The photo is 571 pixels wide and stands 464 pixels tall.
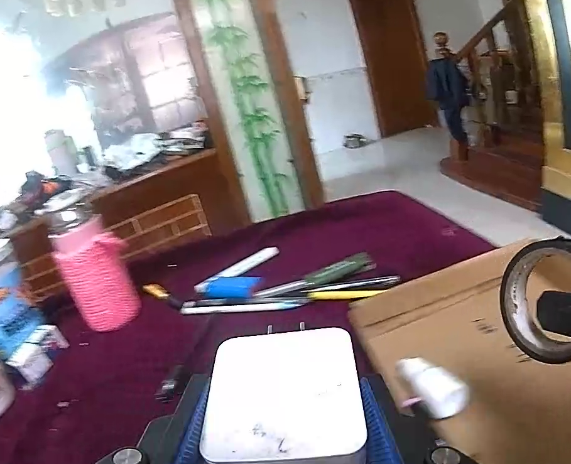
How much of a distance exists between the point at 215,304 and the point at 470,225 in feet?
6.81

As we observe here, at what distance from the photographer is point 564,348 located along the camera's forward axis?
13.9cm

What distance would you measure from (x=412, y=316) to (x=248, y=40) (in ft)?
3.83

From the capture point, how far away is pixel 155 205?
114.6 centimetres

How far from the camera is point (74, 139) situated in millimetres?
1179

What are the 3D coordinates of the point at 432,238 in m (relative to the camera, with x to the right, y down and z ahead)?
(0.189, 0.005, 0.475)

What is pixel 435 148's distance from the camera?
13.022 ft

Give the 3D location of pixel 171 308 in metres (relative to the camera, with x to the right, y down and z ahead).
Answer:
(-0.147, 0.096, 0.478)

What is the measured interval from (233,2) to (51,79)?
0.67 m

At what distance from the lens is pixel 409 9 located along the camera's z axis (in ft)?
14.21

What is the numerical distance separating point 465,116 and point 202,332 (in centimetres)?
346.6

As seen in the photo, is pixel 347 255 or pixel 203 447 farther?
pixel 347 255

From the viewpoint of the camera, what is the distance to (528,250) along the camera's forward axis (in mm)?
156

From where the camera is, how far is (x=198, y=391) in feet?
0.34

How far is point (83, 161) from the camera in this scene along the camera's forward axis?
1.18 m

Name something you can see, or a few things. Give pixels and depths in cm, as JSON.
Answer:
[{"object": "white charger", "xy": [282, 410], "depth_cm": 9.6}, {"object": "cardboard box", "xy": [543, 422], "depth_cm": 18.7}, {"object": "pink knitted jar", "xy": [94, 278], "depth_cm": 42.9}, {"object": "small white bottle", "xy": [433, 388], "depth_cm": 22.6}]

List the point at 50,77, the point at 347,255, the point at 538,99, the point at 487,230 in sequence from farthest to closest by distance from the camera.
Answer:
the point at 538,99 → the point at 487,230 → the point at 50,77 → the point at 347,255

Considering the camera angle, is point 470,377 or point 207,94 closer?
point 470,377
